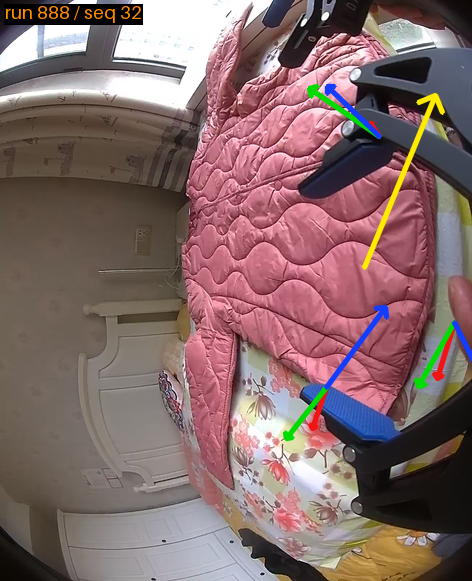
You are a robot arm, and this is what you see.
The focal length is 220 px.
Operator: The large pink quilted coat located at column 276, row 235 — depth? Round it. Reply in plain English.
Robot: It's 29cm away.
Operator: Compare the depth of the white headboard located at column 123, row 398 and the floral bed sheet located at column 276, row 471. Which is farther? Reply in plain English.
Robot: That would be the white headboard.
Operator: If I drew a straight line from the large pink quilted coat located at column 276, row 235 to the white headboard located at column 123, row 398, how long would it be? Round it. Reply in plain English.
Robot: It's about 138cm.
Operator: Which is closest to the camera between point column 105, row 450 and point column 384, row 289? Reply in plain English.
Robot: Should be point column 384, row 289.
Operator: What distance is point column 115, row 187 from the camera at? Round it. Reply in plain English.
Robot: Point column 115, row 187 sits about 109cm away.
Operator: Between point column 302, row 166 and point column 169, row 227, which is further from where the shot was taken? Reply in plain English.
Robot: Probably point column 169, row 227.
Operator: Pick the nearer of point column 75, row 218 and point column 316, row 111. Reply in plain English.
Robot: point column 316, row 111
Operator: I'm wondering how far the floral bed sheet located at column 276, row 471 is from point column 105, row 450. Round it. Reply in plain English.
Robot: I get 148cm.
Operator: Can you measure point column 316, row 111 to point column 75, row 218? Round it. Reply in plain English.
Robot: The distance is about 131cm.
